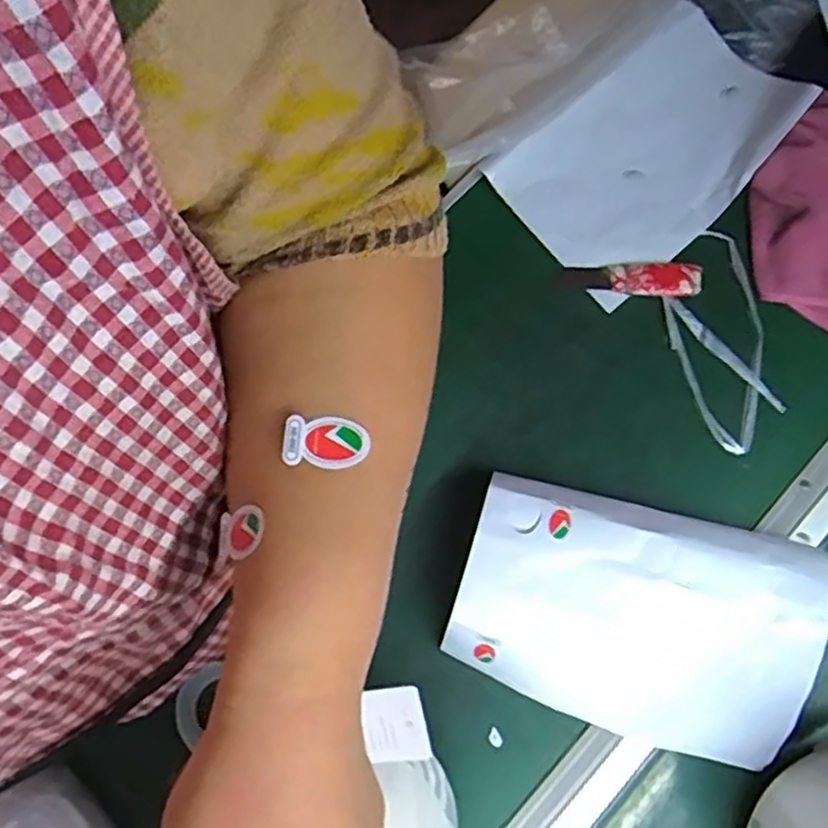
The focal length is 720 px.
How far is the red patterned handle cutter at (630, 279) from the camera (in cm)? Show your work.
Edges: (558, 279), (703, 279)
Physical span across the view ≈ 10.8 cm
Span in pixels = 703 − 558 = 145 px
Distance = focal length × physical span ÷ span in pixels = 720 × 10.8 ÷ 145 = 53.6 cm
